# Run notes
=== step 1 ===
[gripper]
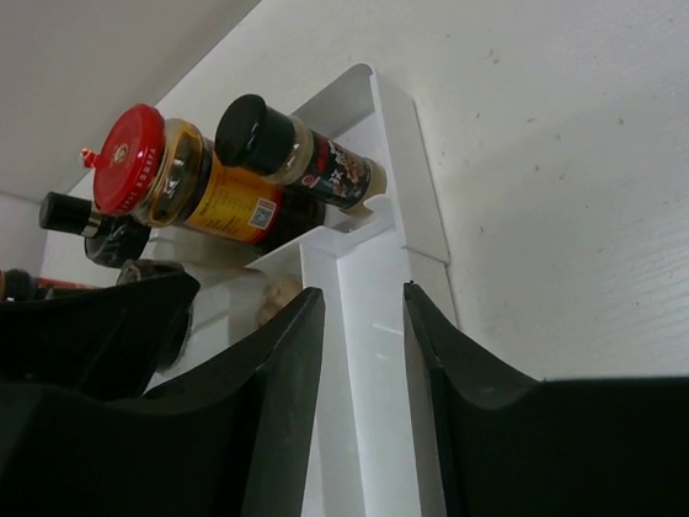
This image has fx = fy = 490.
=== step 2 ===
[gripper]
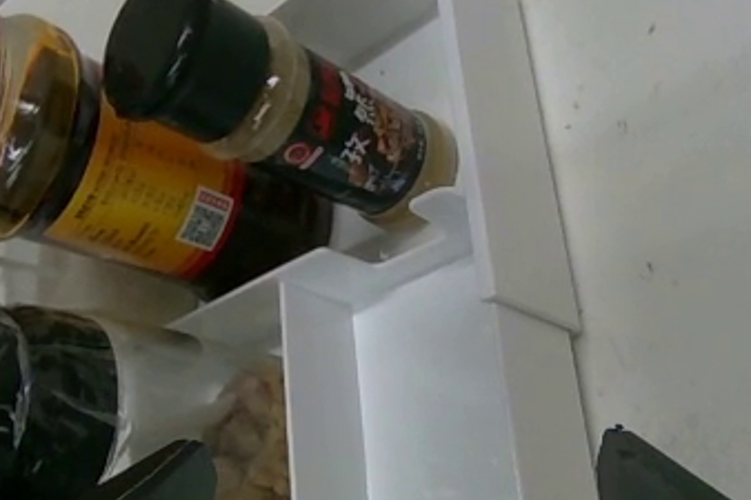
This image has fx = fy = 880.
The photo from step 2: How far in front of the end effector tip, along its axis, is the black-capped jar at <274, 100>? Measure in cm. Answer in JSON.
{"value_cm": 11.6}

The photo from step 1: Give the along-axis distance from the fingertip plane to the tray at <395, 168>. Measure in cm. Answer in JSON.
{"value_cm": 11.8}

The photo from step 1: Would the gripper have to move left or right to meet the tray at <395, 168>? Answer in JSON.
{"value": "right"}

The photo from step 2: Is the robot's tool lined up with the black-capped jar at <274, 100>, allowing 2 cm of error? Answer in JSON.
{"value": false}

